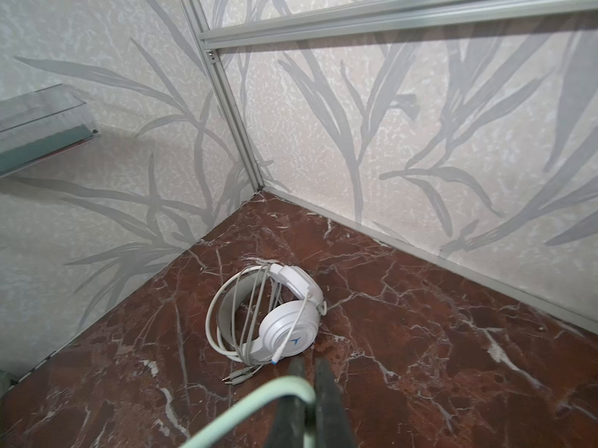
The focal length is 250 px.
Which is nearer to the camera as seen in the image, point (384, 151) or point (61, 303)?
point (384, 151)

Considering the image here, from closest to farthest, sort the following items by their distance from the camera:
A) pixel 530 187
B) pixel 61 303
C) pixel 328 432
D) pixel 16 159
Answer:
1. pixel 328 432
2. pixel 530 187
3. pixel 16 159
4. pixel 61 303

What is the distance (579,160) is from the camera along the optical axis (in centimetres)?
29.4

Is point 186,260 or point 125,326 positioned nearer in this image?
point 125,326

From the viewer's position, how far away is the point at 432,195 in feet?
1.496

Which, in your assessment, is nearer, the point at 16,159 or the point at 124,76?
the point at 16,159

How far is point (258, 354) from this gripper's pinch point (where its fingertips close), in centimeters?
34.4

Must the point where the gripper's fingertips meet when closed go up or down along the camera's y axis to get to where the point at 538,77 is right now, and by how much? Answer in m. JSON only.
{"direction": "up", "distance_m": 0.207}

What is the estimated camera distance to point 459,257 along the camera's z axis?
0.486 meters

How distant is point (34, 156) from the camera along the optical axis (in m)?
0.417

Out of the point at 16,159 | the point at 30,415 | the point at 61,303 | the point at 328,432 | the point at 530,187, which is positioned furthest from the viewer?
the point at 61,303

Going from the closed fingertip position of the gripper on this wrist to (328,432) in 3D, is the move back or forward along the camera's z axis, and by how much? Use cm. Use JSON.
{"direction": "back", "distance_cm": 3.4}

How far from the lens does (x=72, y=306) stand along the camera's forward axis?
621 mm

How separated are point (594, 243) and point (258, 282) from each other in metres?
0.531

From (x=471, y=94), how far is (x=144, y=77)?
2.118 ft

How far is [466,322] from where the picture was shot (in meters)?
0.402

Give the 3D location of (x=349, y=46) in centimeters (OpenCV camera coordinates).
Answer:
(8.3, -26.9, 40.9)

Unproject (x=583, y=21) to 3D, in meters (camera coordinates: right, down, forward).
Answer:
(0.276, -0.184, 0.238)

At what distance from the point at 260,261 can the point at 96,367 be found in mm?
369

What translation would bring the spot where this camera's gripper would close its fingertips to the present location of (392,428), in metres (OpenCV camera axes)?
(0.124, 0.206, 0.238)

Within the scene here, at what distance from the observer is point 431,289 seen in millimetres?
454

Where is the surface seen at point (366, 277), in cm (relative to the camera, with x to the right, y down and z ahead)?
(13.7, 10.2, 50.3)

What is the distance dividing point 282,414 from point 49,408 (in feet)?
2.165

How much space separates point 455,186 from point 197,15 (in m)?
0.653

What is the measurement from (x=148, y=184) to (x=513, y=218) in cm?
77.0

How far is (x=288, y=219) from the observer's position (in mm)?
688

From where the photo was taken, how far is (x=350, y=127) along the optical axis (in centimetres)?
49.7
